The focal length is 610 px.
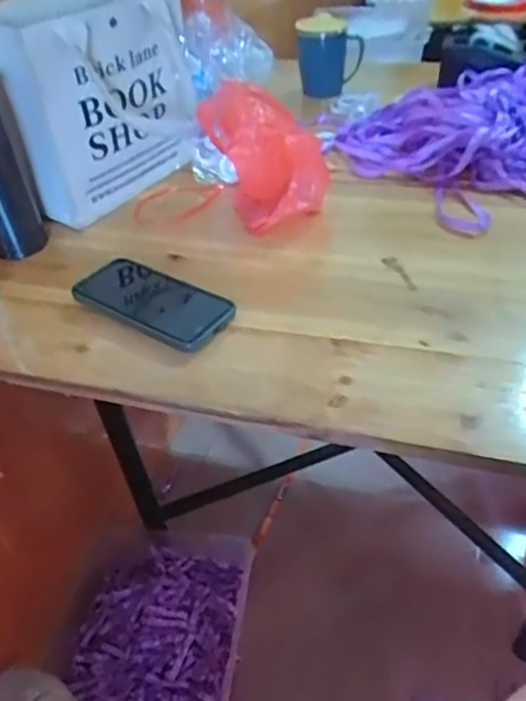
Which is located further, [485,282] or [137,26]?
[137,26]

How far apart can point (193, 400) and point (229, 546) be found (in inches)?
25.92

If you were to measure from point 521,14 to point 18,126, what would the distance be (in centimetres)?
210.4

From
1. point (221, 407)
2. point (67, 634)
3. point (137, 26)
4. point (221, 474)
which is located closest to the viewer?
point (221, 407)

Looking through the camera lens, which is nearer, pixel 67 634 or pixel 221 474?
pixel 67 634

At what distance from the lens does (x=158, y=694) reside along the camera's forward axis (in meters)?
0.936

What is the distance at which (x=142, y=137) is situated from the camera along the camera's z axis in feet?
2.518

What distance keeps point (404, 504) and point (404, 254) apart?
0.714m

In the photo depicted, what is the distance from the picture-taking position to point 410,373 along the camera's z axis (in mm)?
532

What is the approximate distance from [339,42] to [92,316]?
65.2 centimetres

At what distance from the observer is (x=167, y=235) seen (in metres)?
0.733

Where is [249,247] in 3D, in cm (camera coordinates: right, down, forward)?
(-1.5, -11.9, 70.4)

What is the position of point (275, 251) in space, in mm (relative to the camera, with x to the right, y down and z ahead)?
(14, -112, 689)

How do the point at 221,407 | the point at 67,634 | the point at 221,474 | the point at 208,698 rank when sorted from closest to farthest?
the point at 221,407 → the point at 208,698 → the point at 67,634 → the point at 221,474

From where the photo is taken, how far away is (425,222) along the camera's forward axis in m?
0.691

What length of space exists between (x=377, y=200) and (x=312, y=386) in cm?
33.1

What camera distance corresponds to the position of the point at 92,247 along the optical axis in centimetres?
72.5

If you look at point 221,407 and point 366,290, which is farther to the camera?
point 366,290

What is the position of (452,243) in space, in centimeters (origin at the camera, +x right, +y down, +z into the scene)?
(20.9, -11.7, 67.0)

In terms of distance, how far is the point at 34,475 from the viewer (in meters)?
0.880

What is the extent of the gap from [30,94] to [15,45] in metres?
0.050

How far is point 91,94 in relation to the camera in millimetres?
695

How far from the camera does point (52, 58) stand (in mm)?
654
